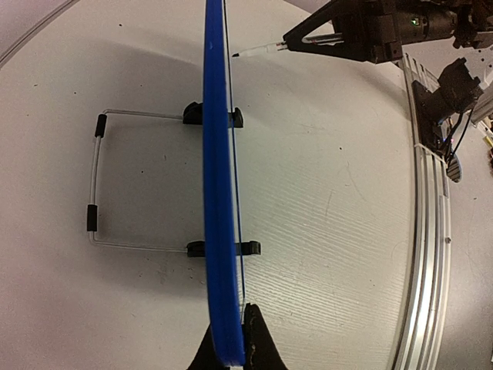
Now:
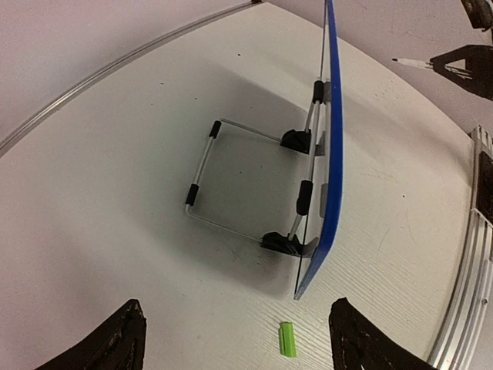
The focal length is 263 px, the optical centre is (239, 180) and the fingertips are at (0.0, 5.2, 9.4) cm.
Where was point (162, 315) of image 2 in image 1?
[109, 363]
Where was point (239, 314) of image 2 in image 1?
[190, 337]
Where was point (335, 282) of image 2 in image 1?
[285, 270]
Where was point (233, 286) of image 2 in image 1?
[171, 310]
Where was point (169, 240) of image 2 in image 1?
[84, 280]
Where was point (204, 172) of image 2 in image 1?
[99, 184]
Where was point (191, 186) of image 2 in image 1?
[88, 208]
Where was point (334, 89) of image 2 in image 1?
[210, 49]
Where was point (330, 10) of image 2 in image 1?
out of view
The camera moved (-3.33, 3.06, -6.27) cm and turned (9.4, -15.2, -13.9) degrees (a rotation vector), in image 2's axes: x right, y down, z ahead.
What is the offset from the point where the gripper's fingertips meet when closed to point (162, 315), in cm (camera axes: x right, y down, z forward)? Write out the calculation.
Match in image 1: (109, 363)
Lens distortion: too large to triangulate
Depth ≈ 25.3 cm
Right of the camera ≈ -8.4 cm
Down from the camera ≈ 14.8 cm
Offset = (right, down, depth) − fingertips = (-8.4, 14.8, 25.3) − (0.0, 5.2, 9.4) = (-8.4, 9.6, 15.9) cm
Would closing now pinch that exact spot? no
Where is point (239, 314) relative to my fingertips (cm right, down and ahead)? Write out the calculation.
Match in image 1: (190, 337)
Lens distortion: too large to triangulate
Depth ≈ 26.5 cm
Right of the camera ≈ 0.0 cm
Down from the camera ≈ 14.8 cm
Offset = (right, down, depth) − fingertips = (0.0, 14.8, 26.5) − (0.0, 5.2, 9.4) = (0.0, 9.6, 17.1) cm
Would closing now pinch that exact spot? no
